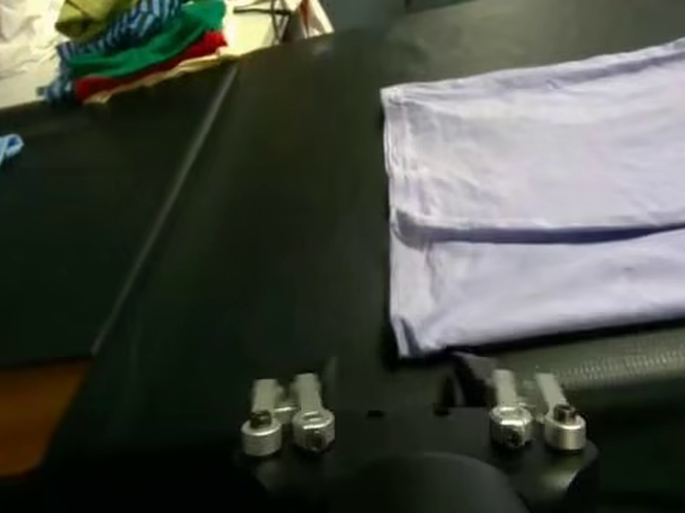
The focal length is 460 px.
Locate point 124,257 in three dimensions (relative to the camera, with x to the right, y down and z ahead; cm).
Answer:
(-17.8, 0.1, 39.2)

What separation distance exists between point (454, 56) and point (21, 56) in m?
0.830

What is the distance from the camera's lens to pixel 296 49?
640 millimetres

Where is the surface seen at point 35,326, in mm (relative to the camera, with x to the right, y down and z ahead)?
(-227, 52, 357)

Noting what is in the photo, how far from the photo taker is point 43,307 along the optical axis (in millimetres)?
372

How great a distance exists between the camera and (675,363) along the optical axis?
0.702ft

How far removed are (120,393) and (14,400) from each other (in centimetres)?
7.9

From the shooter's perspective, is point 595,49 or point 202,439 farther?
point 595,49

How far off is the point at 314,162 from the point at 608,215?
0.825ft

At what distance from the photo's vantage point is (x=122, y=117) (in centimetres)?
62.1

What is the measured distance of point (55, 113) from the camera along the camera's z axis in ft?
2.285

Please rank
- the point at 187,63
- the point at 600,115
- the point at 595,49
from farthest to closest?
the point at 187,63 → the point at 595,49 → the point at 600,115

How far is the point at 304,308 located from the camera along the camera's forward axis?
300mm

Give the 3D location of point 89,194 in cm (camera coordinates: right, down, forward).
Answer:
(-25.7, -6.3, 48.9)

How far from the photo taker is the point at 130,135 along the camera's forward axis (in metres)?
0.574

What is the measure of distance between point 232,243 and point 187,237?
0.046 m

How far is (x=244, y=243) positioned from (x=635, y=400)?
279 millimetres

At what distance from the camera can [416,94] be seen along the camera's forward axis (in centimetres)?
44.4

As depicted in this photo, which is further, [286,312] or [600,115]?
[600,115]

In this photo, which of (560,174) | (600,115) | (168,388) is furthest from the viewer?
(600,115)

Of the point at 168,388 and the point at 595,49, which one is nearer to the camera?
the point at 168,388

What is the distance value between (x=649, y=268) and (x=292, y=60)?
51.4 cm

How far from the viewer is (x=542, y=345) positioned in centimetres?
24.1
